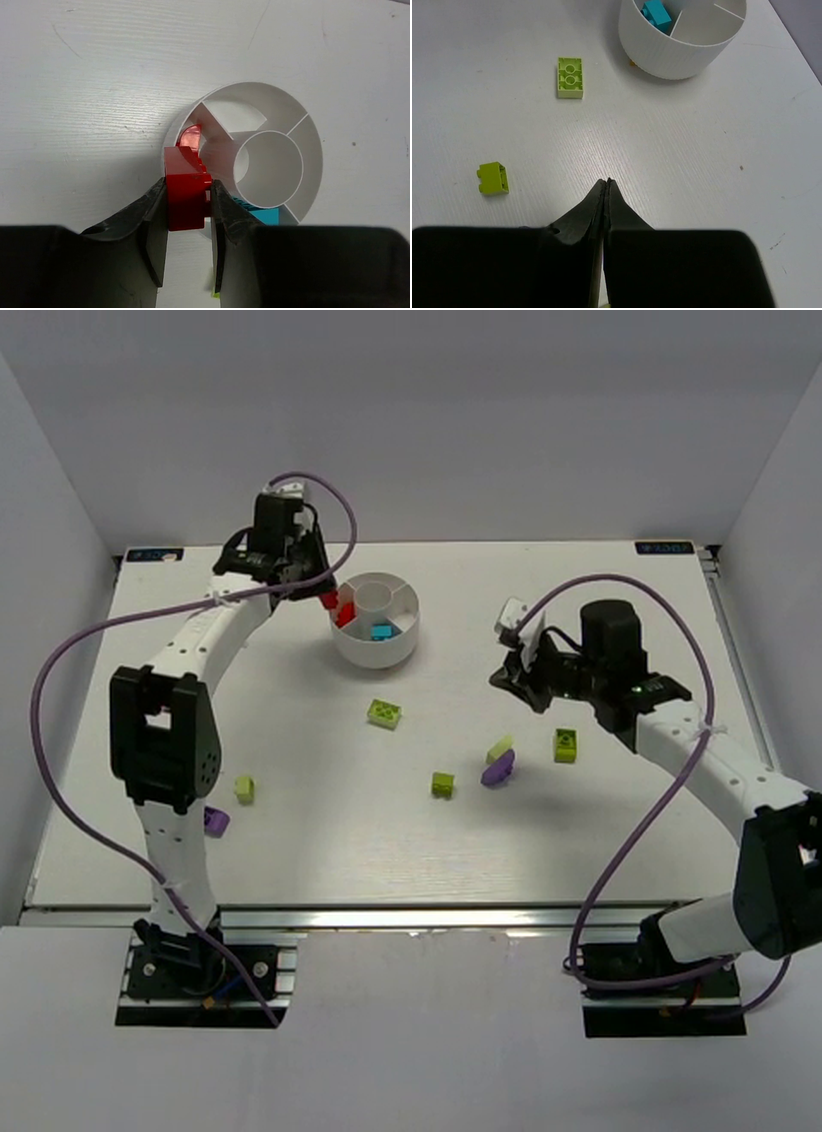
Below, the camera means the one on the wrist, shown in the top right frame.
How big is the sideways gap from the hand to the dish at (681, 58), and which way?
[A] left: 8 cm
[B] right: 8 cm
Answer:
B
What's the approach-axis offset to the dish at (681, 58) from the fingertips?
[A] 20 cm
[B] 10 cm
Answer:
A
